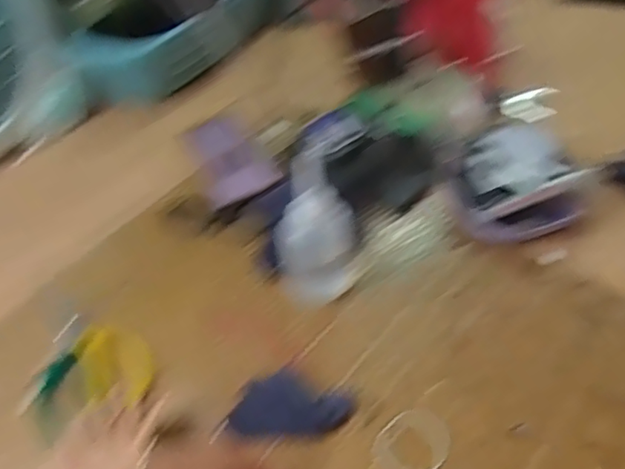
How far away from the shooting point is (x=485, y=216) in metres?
0.621

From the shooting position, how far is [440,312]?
1.892 ft

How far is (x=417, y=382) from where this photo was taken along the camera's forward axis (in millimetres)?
524

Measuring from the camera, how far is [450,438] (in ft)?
1.608

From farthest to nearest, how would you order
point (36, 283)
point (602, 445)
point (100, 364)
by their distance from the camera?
point (36, 283) > point (100, 364) > point (602, 445)

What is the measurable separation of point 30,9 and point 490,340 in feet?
2.244

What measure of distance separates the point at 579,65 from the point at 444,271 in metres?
0.528

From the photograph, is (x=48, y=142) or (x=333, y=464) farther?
(x=48, y=142)

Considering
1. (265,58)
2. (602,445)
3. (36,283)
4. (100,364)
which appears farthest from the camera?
(265,58)

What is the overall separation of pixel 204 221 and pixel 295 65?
0.822 feet

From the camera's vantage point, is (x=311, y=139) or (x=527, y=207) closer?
(x=527, y=207)

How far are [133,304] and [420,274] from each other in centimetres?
29.8

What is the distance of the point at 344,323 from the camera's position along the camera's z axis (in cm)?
57.3

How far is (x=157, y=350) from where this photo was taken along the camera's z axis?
1.823 feet

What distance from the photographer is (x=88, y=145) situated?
31.06 inches

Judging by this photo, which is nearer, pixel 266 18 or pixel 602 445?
pixel 602 445

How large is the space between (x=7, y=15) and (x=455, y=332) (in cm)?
66.6

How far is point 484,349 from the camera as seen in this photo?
546 millimetres

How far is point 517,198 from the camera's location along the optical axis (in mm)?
614

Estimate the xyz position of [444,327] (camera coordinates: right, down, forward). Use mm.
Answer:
(130, 92, 564)

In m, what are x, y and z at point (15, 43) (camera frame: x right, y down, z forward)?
(-0.378, -0.242, 0.754)

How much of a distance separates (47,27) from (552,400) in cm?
73.9

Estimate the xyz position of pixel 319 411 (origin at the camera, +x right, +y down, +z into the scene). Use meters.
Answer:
(0.006, 0.160, 0.517)
